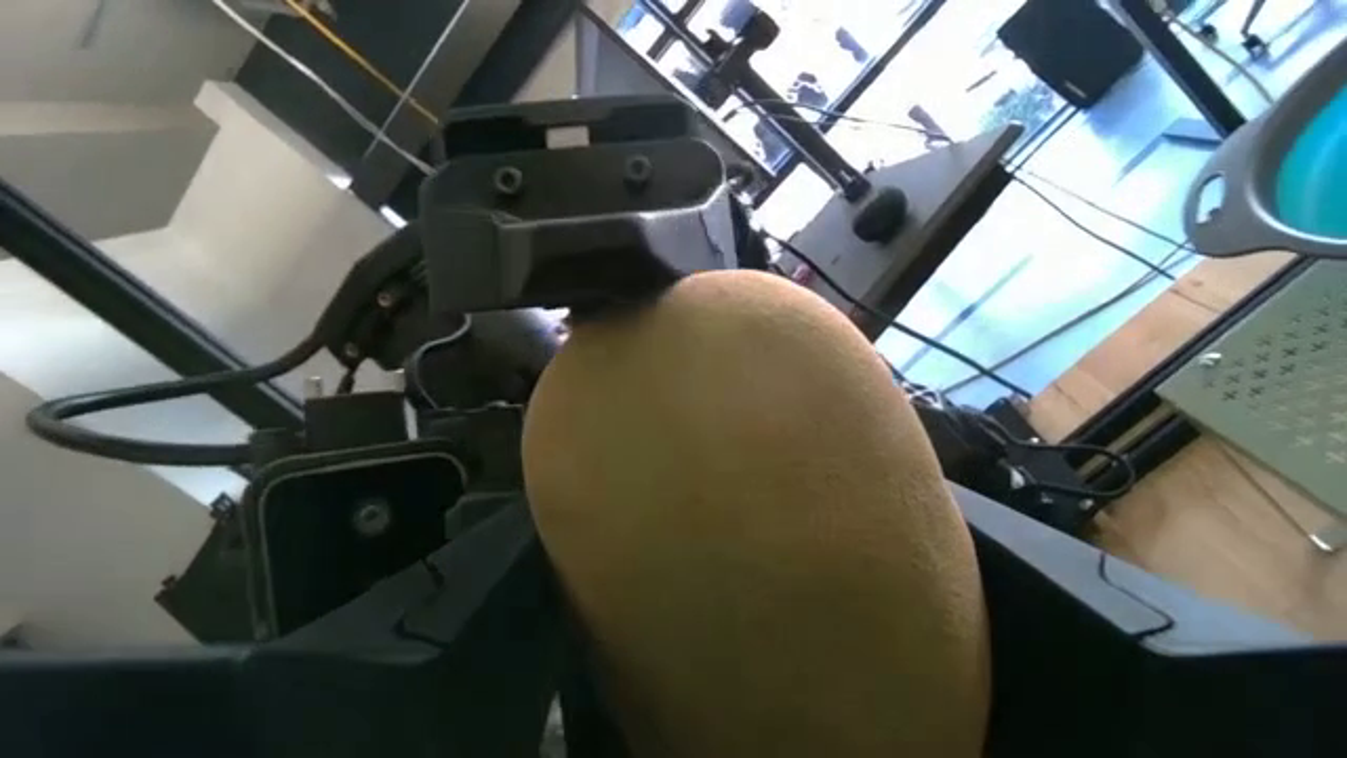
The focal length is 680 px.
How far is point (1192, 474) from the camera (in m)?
0.507
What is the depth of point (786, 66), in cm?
342.6
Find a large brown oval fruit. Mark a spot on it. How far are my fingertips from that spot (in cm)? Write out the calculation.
Where the fingertips would meet: at (753, 494), depth ≈ 10.9 cm
Large brown oval fruit: at (760, 506), depth ≈ 7.3 cm
Forward = object depth - fingertip depth = 7.3 - 10.9 = -3.6 cm
Right of the fingertips ≈ -0.3 cm
Down from the fingertips ≈ -0.5 cm
Straight-line distance = sqrt(forward^2 + right^2 + down^2) = sqrt((-3.6)^2 + (-0.3)^2 + (-0.5)^2) = 3.6 cm
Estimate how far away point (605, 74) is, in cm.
96.2
